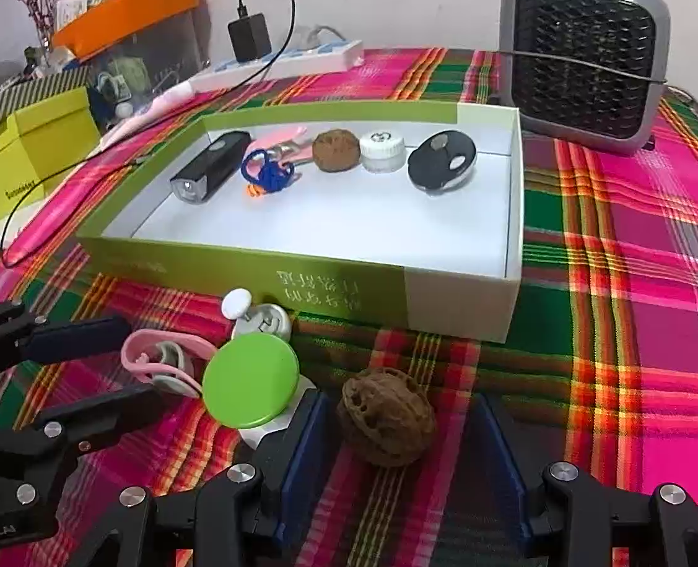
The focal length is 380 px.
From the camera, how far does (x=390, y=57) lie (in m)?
0.426

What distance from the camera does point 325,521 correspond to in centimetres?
10.3

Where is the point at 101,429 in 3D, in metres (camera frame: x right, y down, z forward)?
(-0.088, 0.048, 0.105)

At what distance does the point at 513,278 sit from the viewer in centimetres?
10.9

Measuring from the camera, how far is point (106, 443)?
10.6 cm

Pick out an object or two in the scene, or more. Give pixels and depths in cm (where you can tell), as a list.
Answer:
- green-sided box [451,302]: 12.4 cm
- black charger [249,36]: 41.5 cm
- walnut [387,418]: 10.0 cm
- yellow-green box [23,160]
- white knob [253,314]: 14.1 cm
- grey fan heater [584,60]: 17.4 cm

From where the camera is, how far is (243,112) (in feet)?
0.850

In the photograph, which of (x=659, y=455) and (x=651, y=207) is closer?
(x=659, y=455)

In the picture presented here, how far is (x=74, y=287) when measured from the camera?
217mm

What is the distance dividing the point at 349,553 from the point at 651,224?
0.215 meters

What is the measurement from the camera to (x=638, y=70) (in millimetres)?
155

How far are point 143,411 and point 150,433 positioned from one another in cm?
1.9

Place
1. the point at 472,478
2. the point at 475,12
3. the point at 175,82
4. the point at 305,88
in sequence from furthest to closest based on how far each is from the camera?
the point at 175,82 → the point at 475,12 → the point at 305,88 → the point at 472,478

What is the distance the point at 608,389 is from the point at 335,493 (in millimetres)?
103

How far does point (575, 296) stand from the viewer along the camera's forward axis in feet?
0.461

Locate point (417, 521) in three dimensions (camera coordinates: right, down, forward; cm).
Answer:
(1.9, 7.2, 9.8)

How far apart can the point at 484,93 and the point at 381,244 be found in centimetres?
22.6

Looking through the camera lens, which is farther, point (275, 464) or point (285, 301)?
point (285, 301)
